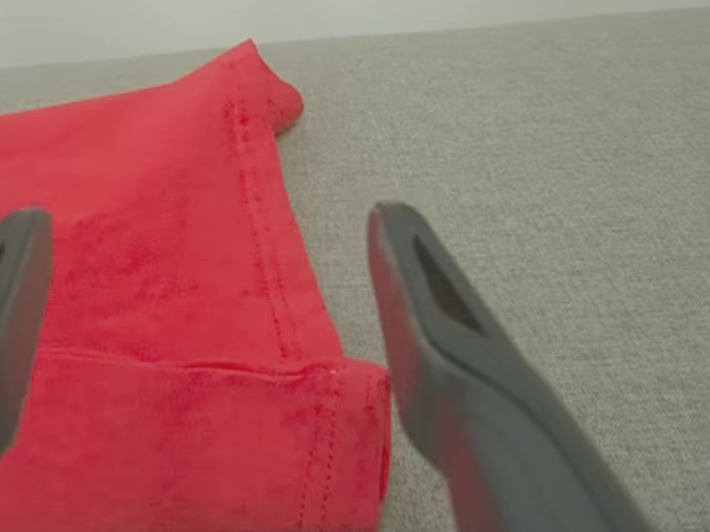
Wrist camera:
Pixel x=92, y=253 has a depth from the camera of 248 mm.
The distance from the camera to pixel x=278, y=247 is 279 mm.
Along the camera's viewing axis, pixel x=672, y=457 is 230 mm out.
